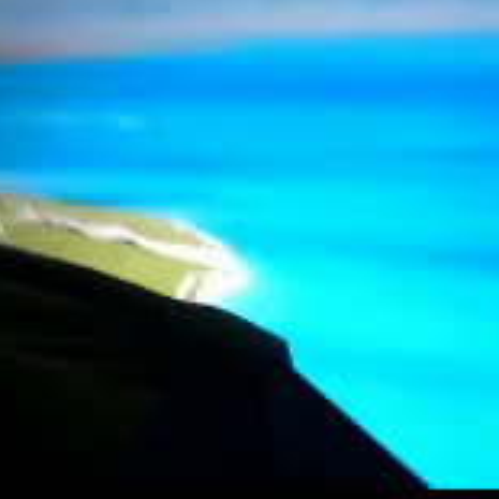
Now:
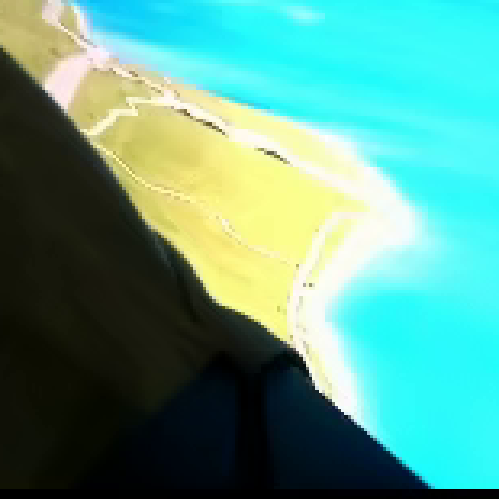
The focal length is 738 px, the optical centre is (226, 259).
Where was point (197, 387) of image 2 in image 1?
on the gripper
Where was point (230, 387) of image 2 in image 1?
on the gripper
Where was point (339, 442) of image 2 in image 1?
on the gripper
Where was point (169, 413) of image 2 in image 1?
on the gripper
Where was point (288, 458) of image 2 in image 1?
on the gripper
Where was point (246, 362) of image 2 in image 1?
on the gripper
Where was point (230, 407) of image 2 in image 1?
on the gripper
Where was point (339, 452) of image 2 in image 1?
on the gripper
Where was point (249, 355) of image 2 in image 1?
on the gripper
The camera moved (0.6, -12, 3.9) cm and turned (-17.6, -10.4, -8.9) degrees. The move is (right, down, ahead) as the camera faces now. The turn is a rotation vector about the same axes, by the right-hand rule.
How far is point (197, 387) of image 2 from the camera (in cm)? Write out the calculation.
In image 1: it moves with the camera, so can't triangulate
Depth ≈ 13.7 cm
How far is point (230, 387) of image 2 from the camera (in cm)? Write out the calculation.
In image 1: it moves with the camera, so can't triangulate
Depth ≈ 13.8 cm
